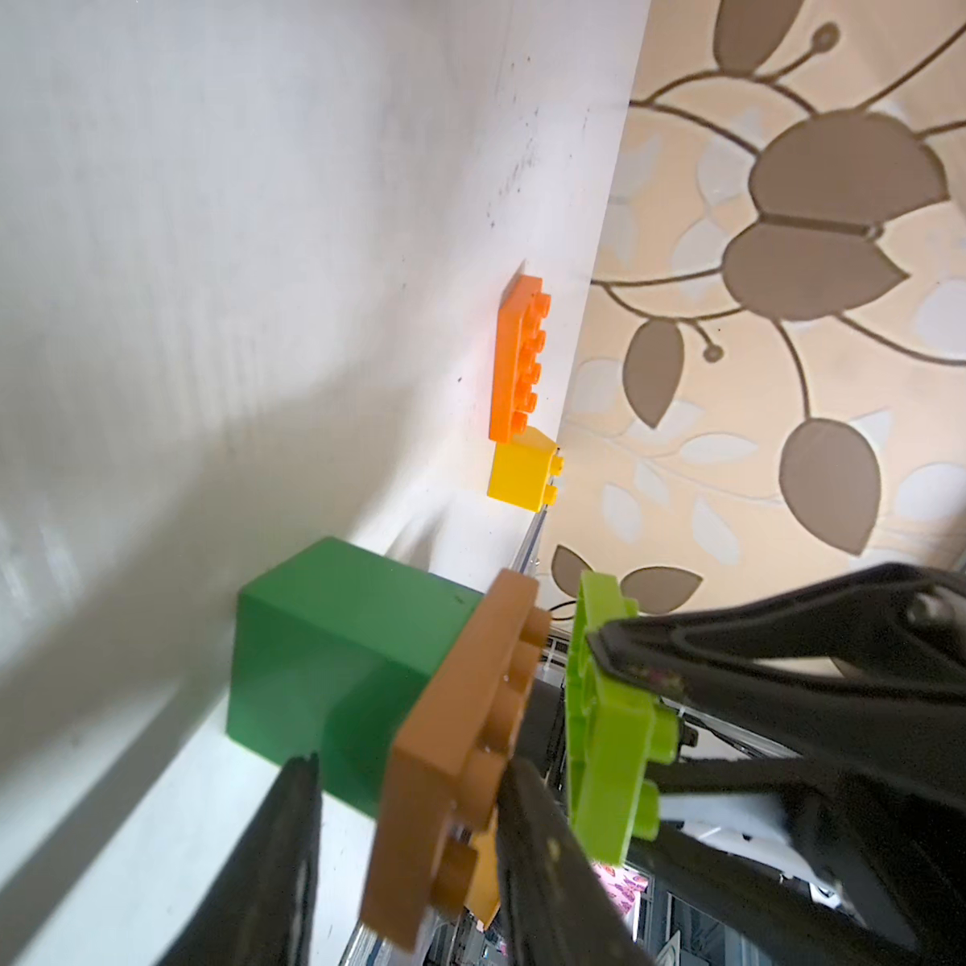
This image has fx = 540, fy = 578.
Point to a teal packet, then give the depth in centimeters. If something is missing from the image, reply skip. skip
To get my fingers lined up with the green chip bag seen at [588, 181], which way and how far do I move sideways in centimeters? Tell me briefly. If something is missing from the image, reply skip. skip
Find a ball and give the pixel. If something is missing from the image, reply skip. skip
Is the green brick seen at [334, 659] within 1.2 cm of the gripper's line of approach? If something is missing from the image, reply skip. nope
